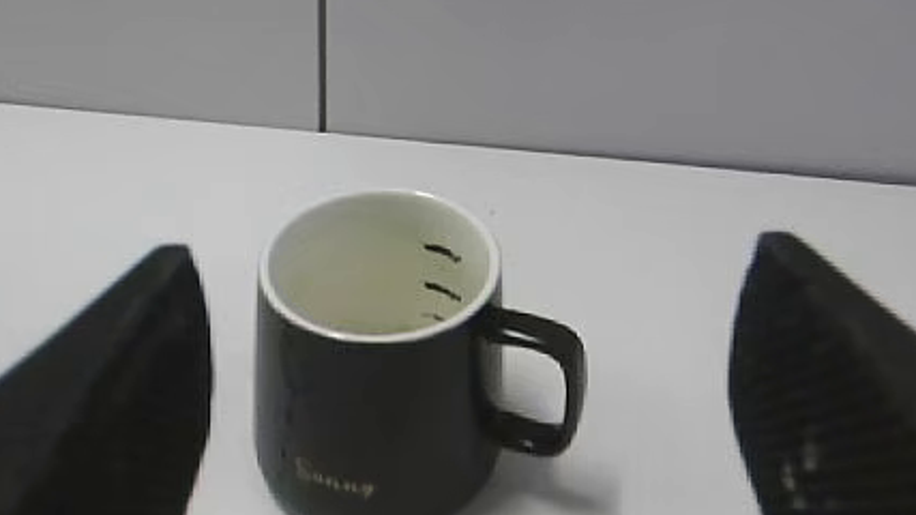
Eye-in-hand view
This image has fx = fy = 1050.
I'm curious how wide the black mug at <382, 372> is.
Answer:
9.7 centimetres.
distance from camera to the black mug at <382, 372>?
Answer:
31.8 centimetres.
